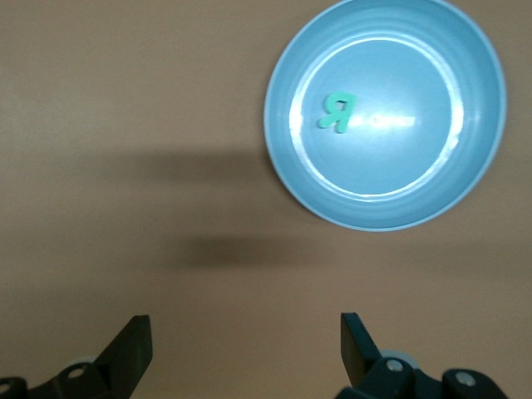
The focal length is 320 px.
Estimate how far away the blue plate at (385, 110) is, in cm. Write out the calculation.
True size ≈ 19.5 cm
Opposite edges: (264, 115), (504, 115)
Size in pixels = 504 − 264 = 240 px
Depth = focal length × true size ÷ size in pixels = 320 × 19.5 ÷ 240 = 26.0 cm
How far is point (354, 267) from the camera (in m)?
0.319
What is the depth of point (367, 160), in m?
0.294
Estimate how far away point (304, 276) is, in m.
0.324
